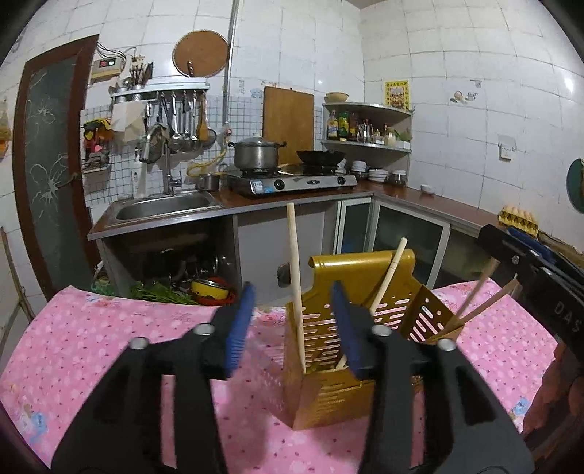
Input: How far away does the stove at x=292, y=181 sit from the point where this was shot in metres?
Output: 1.097 m
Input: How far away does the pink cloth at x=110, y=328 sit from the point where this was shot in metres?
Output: 0.247 m
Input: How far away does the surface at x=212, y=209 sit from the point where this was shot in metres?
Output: 0.857 m
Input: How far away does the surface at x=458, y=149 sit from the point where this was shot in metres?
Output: 1.242 m
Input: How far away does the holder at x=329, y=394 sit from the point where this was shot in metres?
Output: 0.135 m
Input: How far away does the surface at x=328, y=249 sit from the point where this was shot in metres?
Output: 1.353 m
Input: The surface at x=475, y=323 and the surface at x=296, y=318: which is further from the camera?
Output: the surface at x=475, y=323
